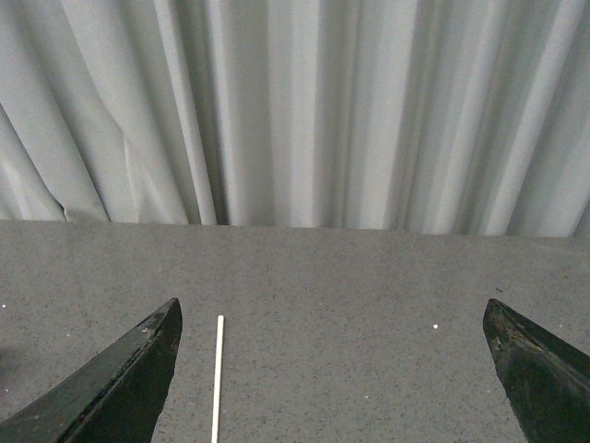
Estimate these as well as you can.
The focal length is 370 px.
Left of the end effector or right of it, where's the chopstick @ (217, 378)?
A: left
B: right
A: left
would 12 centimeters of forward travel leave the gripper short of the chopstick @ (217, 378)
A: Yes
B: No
A: Yes
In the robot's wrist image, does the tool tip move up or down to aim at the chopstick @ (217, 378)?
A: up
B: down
B: down
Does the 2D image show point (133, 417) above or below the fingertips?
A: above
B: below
B: below
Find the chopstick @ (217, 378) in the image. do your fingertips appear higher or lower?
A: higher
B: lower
A: higher
